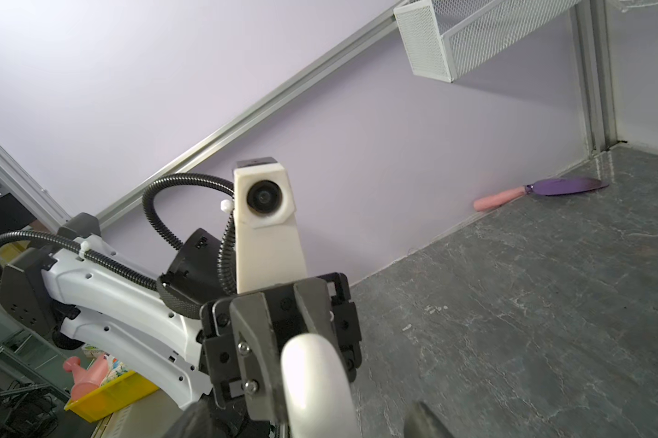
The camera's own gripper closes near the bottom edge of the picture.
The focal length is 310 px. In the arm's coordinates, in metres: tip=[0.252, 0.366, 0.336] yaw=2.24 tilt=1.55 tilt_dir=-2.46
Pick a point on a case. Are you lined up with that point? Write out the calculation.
Case: at (321, 407)
Spot straight below the gripper: (316, 434)
Offset right in the image ≈ 0.004 m
Offset up in the image ≈ 0.006 m
Image right, in the arm's axes = (cos(yaw), sin(yaw)) = (cos(2.24), sin(2.24)) = (-0.620, 0.784)
Image up, in the arm's axes = (-sin(yaw), cos(yaw)) = (-0.784, -0.620)
Move = offset right × image right + offset up × image up = 0.004 × (-0.620, 0.784) + 0.006 × (-0.784, -0.620) = (-0.007, -0.001) m
New position = tip + move = (0.252, 0.366) + (-0.007, -0.001) = (0.245, 0.365) m
Distance to move = √((-0.007)² + (-0.001)²) = 0.007 m
Lined up (within 0.02 m)? 0.007 < 0.02, so yes
